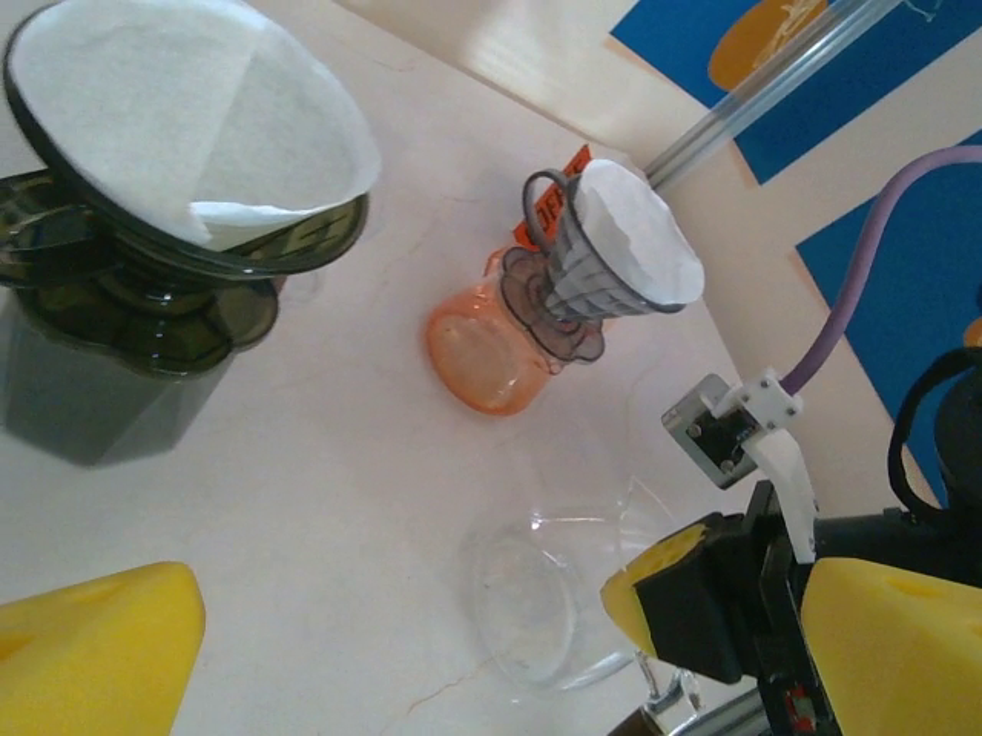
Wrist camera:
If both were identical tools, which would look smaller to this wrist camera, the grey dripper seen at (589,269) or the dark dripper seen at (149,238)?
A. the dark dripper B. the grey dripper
B. the grey dripper
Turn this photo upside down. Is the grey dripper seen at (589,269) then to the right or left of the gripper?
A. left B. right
A. left
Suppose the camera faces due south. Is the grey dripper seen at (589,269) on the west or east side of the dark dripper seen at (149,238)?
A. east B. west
B. west
